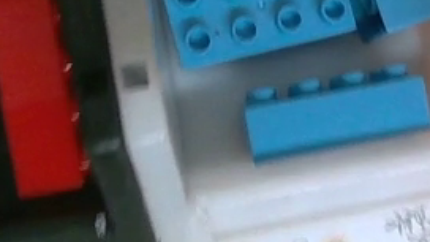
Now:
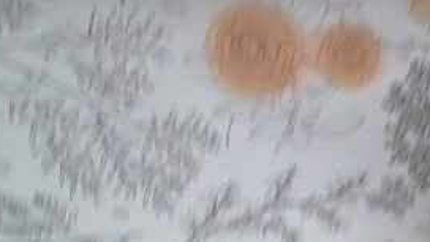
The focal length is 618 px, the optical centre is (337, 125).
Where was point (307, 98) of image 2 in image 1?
out of view
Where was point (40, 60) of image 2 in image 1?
out of view
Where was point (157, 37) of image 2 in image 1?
out of view
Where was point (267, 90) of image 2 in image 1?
out of view
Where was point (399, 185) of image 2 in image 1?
out of view
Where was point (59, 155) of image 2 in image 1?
out of view
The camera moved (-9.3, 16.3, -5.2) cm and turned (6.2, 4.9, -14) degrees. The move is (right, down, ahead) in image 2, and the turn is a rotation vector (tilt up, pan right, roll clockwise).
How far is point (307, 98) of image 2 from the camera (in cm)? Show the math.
Match in image 1: out of view, so can't triangulate
Depth ~ 26.3 cm
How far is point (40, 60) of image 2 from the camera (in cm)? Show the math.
Match in image 1: out of view, so can't triangulate
Depth ~ 23.3 cm
